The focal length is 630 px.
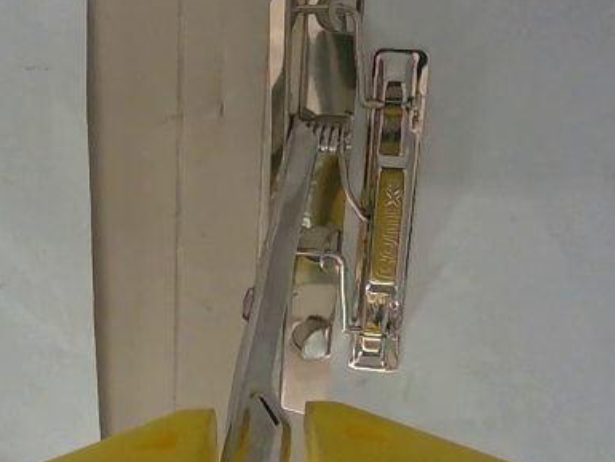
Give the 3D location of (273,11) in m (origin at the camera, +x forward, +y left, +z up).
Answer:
(0.124, 0.007, 0.044)

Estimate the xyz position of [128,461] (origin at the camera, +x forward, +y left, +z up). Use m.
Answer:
(0.073, 0.021, -0.027)

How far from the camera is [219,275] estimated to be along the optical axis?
143 mm

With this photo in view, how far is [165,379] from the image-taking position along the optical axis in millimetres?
152

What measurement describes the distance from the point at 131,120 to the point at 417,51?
6.2cm

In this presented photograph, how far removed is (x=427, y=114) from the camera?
129 millimetres

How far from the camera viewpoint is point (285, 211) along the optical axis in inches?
4.37

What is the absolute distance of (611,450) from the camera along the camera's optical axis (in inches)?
5.93

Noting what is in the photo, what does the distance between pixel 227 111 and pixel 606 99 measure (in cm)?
7.6

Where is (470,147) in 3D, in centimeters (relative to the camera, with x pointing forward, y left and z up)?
(13.0, -3.3, 1.7)

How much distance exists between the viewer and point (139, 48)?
0.420 feet

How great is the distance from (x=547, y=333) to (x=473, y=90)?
2.21 inches

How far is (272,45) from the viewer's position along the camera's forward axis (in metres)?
0.126

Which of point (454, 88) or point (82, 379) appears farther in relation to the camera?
point (82, 379)

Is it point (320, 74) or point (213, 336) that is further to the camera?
point (213, 336)

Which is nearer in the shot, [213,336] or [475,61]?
[475,61]

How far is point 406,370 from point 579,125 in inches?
2.54

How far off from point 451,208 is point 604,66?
0.040m

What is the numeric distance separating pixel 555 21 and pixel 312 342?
0.276 feet

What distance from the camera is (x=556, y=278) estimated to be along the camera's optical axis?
0.138 meters

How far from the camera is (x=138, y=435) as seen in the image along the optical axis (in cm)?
8.0
